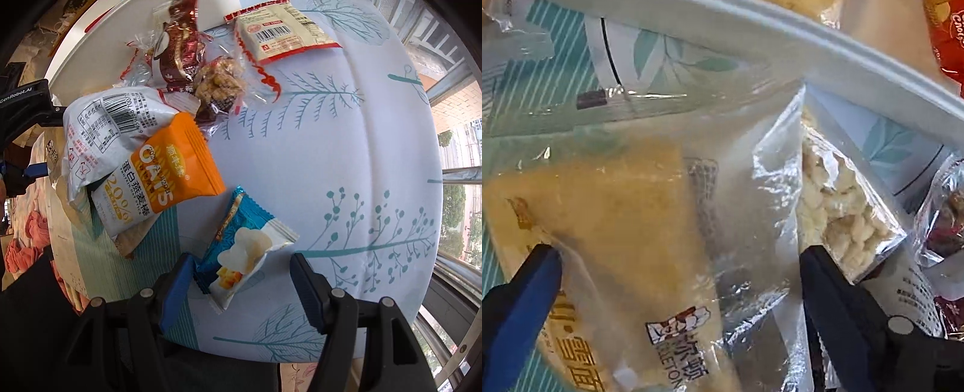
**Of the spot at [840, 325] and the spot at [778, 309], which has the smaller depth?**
The spot at [840, 325].

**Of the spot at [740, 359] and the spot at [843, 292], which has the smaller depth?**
The spot at [843, 292].

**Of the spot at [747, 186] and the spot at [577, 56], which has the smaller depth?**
The spot at [747, 186].

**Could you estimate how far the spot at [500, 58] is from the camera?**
4.3 inches.

